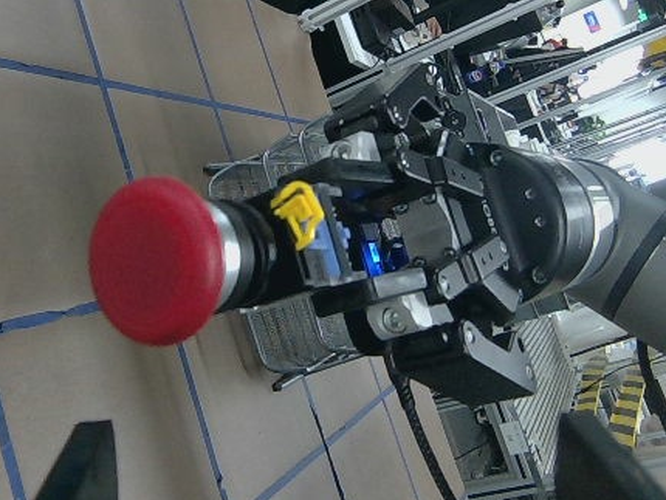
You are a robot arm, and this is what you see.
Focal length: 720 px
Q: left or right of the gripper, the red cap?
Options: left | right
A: left
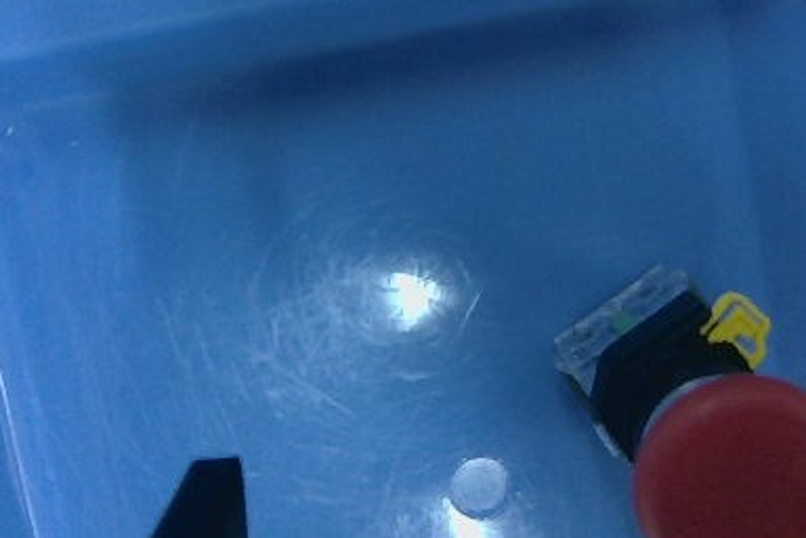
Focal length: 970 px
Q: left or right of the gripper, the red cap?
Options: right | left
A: right
